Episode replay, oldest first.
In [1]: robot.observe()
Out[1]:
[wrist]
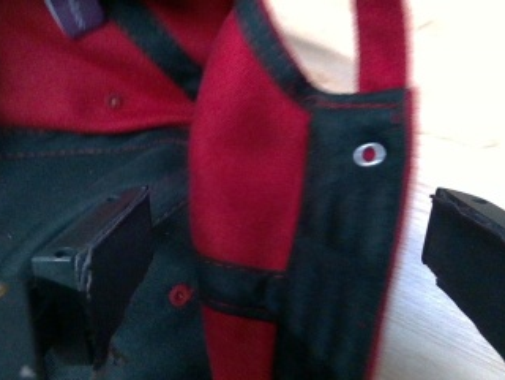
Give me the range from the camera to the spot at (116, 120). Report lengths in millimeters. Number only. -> 151
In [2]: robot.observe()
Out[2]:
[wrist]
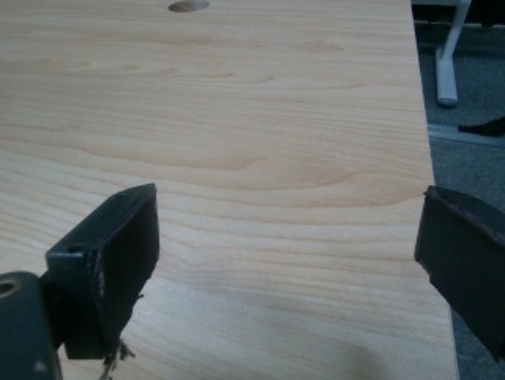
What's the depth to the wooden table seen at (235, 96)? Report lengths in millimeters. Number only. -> 247
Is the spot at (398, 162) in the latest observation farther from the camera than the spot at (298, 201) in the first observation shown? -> yep
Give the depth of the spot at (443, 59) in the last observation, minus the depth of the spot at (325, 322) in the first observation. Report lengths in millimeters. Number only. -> 1412
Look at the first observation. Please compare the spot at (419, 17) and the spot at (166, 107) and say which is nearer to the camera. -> spot at (166, 107)
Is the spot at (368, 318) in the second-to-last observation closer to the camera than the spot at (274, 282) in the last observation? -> yep
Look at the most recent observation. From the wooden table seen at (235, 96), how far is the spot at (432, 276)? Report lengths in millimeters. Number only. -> 191
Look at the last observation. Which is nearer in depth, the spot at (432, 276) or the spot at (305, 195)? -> spot at (432, 276)
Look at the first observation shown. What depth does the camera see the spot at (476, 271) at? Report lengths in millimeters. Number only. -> 77
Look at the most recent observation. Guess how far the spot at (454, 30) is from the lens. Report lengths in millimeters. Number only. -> 1446
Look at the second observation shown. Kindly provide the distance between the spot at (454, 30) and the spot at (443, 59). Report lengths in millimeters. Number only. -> 117
